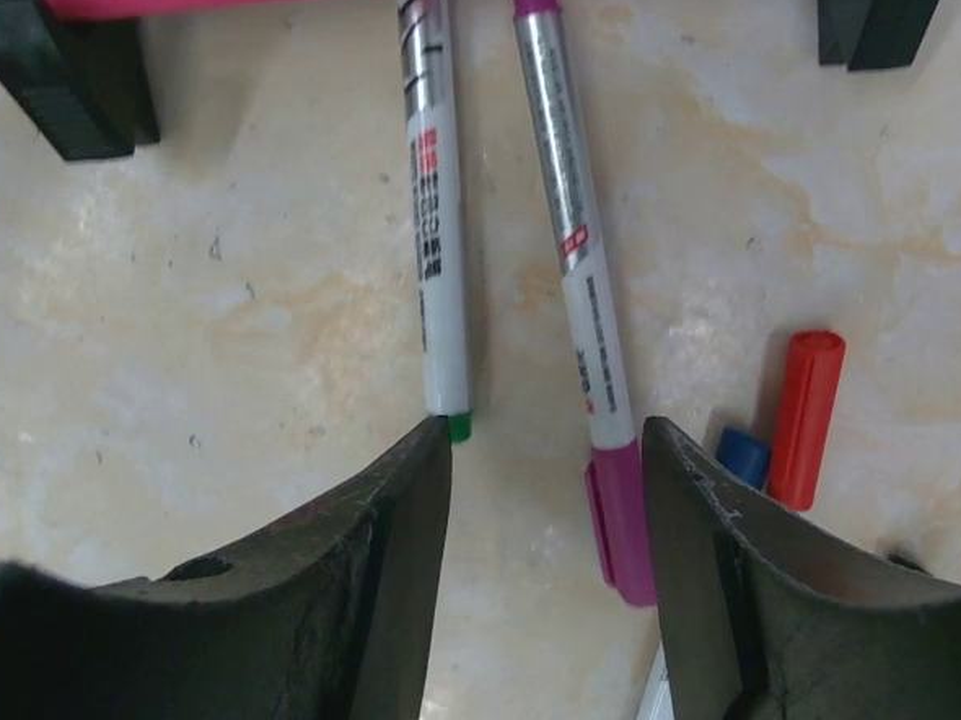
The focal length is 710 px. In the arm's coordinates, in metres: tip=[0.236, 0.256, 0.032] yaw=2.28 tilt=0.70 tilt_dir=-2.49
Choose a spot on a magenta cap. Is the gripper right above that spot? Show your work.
Magenta cap: at (614, 466)
Going straight down, the gripper lands at: (544, 408)
Error right in the picture ≈ 0.016 m
Error up in the picture ≈ -0.012 m
Picture right, in the arm's axes = (cos(yaw), sin(yaw)) = (cos(2.28), sin(2.28)) = (-0.651, 0.759)
Picture up, in the arm's axes = (-sin(yaw), cos(yaw)) = (-0.759, -0.651)
Move = error right * picture right + error up * picture up = 0.016 * (-0.651, 0.759) + (-0.012) * (-0.759, -0.651) = (-0.001, 0.020) m
Goal = tip + move = (0.236, 0.256) + (-0.001, 0.020) = (0.235, 0.276) m
Length of the move = sqrt((-0.001)^2 + 0.020^2) = 0.02002 m
Lined up (within 0.02 m)? 0.02002 >= 0.02, so no
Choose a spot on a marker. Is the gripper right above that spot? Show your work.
Marker: at (424, 2)
Going straight down, the gripper lands at: (544, 408)
Error right in the picture ≈ -0.024 m
Error up in the picture ≈ 0.085 m
Picture right, in the arm's axes = (cos(yaw), sin(yaw)) = (cos(2.28), sin(2.28)) = (-0.651, 0.759)
Picture up, in the arm's axes = (-sin(yaw), cos(yaw)) = (-0.759, -0.651)
Move = error right * picture right + error up * picture up = -0.024 * (-0.651, 0.759) + 0.085 * (-0.759, -0.651) = (-0.049, -0.074) m
Goal = tip + move = (0.236, 0.256) + (-0.049, -0.074) = (0.187, 0.182) m
Length of the move = sqrt((-0.049)^2 + (-0.074)^2) = 0.089 m
Lined up (within 0.02 m)? 0.089 >= 0.02, so no
